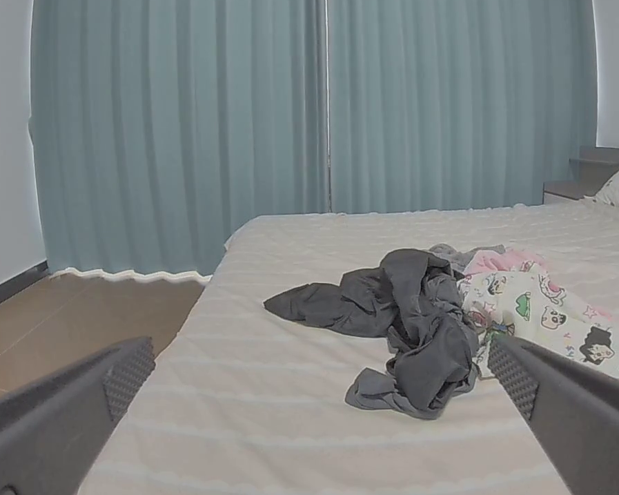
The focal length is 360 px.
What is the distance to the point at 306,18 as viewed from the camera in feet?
4.885

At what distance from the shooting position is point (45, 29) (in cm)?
145.2

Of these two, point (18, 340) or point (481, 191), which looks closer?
point (18, 340)

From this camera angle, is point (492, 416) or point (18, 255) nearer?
point (492, 416)

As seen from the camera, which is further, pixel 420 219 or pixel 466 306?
pixel 420 219

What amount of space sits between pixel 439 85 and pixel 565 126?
0.851 metres

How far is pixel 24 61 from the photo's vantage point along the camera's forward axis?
1.459 meters

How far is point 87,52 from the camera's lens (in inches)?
59.53

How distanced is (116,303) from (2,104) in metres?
1.178

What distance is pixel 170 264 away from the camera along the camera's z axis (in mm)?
1906

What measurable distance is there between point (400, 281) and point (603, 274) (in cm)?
59.6

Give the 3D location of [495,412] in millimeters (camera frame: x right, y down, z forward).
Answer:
(238, 225, 429)

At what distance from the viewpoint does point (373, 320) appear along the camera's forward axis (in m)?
0.646

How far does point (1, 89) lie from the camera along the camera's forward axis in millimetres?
1353

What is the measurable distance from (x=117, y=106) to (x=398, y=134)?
1.460 meters

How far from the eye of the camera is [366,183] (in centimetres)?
175.6

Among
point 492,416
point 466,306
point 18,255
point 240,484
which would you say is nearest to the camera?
point 240,484

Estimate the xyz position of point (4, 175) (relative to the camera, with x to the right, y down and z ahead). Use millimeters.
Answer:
(-1592, -289, 1496)

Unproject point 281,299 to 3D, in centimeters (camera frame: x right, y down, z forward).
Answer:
(-5.7, 10.9, 74.8)

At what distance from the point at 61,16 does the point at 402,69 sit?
1.888 m

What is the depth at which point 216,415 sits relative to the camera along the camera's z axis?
46.3 cm

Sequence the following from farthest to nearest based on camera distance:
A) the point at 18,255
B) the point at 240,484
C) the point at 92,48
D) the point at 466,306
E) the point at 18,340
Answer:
the point at 18,255 → the point at 92,48 → the point at 18,340 → the point at 466,306 → the point at 240,484

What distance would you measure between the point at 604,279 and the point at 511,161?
1224mm
